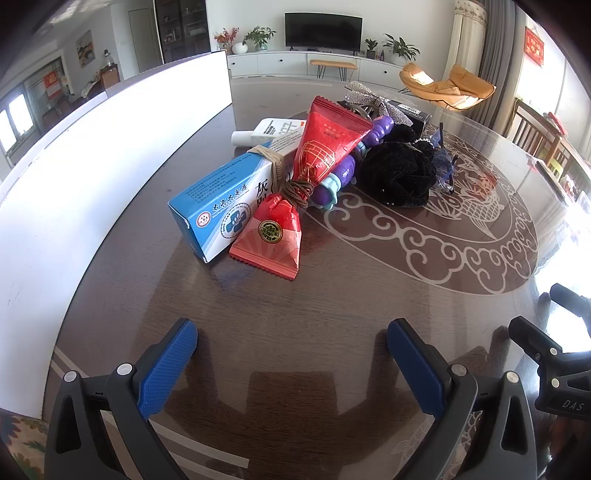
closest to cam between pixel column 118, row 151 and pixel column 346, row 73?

Pixel column 118, row 151

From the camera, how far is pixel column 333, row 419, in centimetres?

9 centimetres

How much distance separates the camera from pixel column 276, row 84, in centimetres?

38 centimetres

